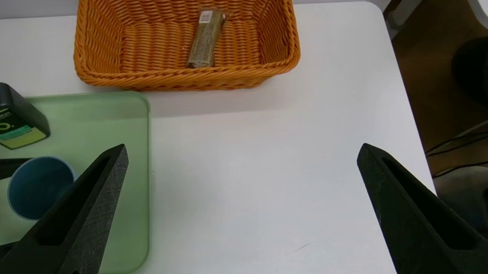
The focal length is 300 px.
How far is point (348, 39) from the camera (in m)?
0.52
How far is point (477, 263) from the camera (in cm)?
6.8
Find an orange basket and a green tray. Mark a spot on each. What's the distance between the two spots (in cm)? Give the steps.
Orange basket: at (135, 30), depth ~ 50.1 cm
Green tray: at (98, 121), depth ~ 45.7 cm
Offset across the image ~ 16.4 cm
Depth offset = 50.1 - 45.7 = 4.4 cm
Straight-line distance = sqrt(offset across the image**2 + depth offset**2) = sqrt(16.4**2 + 4.4**2) = 17.0 cm
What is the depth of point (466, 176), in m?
1.21
